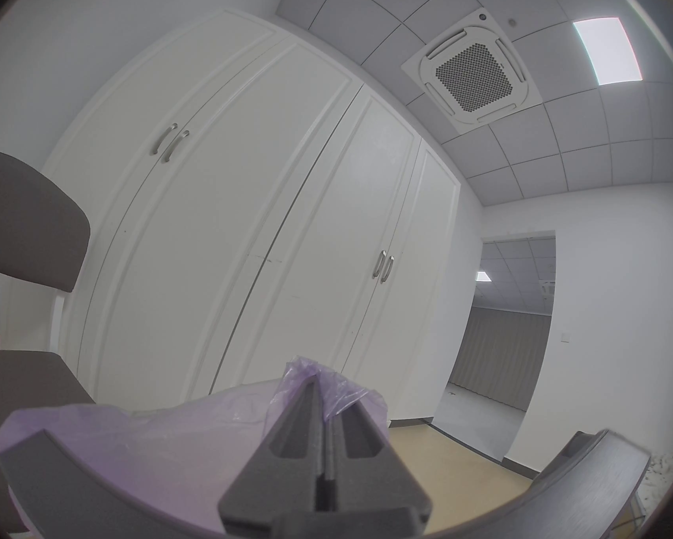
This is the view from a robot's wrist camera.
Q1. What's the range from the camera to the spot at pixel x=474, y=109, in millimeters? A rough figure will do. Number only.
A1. 1349

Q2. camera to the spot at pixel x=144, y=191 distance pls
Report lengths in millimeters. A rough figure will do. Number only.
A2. 377

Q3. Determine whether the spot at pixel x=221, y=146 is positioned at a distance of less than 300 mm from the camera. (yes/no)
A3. no

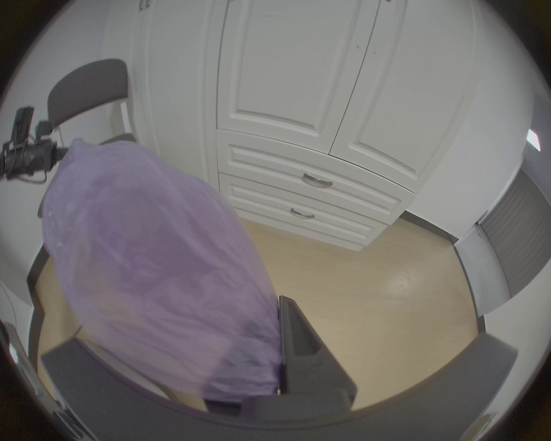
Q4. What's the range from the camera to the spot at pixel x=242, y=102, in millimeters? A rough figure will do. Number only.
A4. 384

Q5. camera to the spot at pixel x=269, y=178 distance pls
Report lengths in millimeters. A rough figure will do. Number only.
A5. 562

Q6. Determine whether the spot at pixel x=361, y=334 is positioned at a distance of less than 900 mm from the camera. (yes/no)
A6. yes

